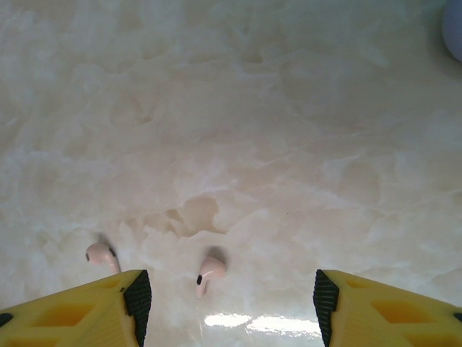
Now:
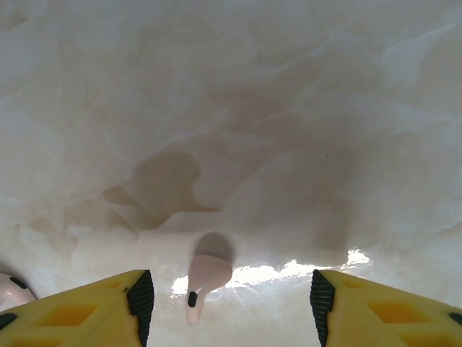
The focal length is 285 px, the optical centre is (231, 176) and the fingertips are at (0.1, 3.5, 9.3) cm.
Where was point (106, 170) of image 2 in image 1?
[171, 199]
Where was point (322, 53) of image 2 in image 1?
[290, 159]
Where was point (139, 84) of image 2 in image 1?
[196, 159]
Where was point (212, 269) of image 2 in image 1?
[214, 265]
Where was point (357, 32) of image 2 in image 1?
[309, 151]
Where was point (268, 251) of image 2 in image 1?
[249, 263]
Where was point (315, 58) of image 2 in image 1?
[286, 160]
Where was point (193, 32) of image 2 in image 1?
[226, 138]
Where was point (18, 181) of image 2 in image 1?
[126, 196]
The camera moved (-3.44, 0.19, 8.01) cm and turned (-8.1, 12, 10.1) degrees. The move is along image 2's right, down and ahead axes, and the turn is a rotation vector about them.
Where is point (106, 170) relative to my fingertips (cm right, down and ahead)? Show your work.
Same point in image 1: (171, 199)
Lens distortion: small
With the camera's turn undone = (171, 199) rotated by (8.1, -12, -10.1) degrees = (107, 175)
Shift in y = 175 − 170 = 5 px, too small to triangulate
Depth by eye ≈ 10.7 cm
Right of the camera = (x − centre x) × depth / focal length = (106 − 231) × 10.7 / 285 = -4.7 cm
Down from the camera = (y − centre y) × depth / focal length = (170 − 176) × 10.7 / 285 = -0.2 cm
From the fingertips = (right, down, depth) − fingertips = (-4.7, -0.2, 10.7) − (0.1, 3.5, 9.3) = (-4.8, -3.7, 1.4) cm
Between the fingers? no
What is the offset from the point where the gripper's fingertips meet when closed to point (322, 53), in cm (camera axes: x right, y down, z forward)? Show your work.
Same point in image 1: (290, 159)
Lens distortion: small
With the camera's turn undone = (290, 159) rotated by (8.1, -12, -10.1) degrees = (223, 114)
Shift in x = 223 − 322 = -99 px
Pixels from centre = 223 − 231 = -8 px
Depth = (focal length × move right − pixels from centre × move ahead) / shift = (285 × (-3.44) − (-8) × 8.01) / (-99) = (-980.4 − (-64.08)) / (-99) = -916.32 / (-99) = 9.3 cm
Right of the camera = (x − centre x) × depth / focal length = (322 − 231) × 9.3 / 285 = 3.0 cm
Down from the camera = (y − centre y) × depth / focal length = (53 − 176) × 9.3 / 285 = -4.0 cm
From the fingertips = (right, down, depth) − fingertips = (3.0, -4.0, 9.3) − (0.1, 3.5, 9.3) = (2.9, -7.5, 0.0) cm
Between the fingers? no
